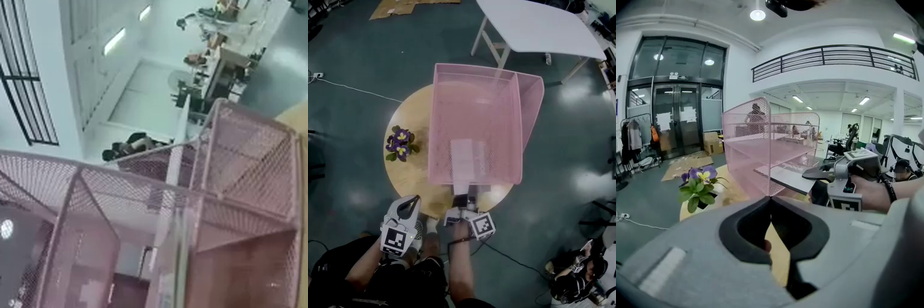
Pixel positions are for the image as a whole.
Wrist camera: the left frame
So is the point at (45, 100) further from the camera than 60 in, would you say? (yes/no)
Yes.
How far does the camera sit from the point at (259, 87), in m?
Approximately 2.128 m.
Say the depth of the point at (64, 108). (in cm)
Approximately 351.8 cm.
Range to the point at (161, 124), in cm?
Approximately 555.3 cm.
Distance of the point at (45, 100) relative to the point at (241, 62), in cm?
Approximately 304.2 cm.
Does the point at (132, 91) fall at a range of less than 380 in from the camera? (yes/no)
Yes.
